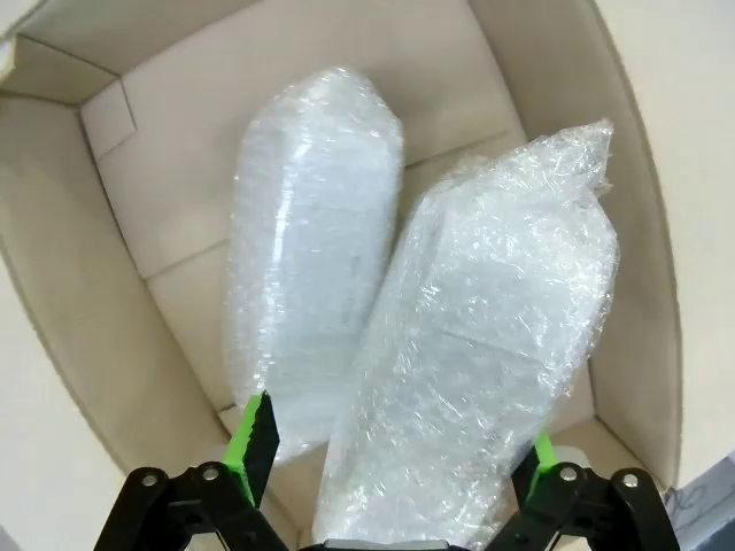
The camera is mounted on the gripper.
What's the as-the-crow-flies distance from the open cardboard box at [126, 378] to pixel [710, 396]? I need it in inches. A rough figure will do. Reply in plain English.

A string stretched from the open cardboard box at [126, 378] to pixel [710, 396] would measure 12in.

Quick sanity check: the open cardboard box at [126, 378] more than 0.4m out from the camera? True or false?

False.

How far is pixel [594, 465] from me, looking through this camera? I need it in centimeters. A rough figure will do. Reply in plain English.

The range from the camera to pixel [594, 465] is 24cm.

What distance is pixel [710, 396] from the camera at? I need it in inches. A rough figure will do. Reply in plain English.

From where the picture was taken, pixel [710, 396] is about 6in away.

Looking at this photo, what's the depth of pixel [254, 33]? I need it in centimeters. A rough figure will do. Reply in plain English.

In camera coordinates, pixel [254, 33] has a depth of 20cm.

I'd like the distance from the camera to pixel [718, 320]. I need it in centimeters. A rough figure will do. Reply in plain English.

Measured from the camera, pixel [718, 320] is 15cm away.

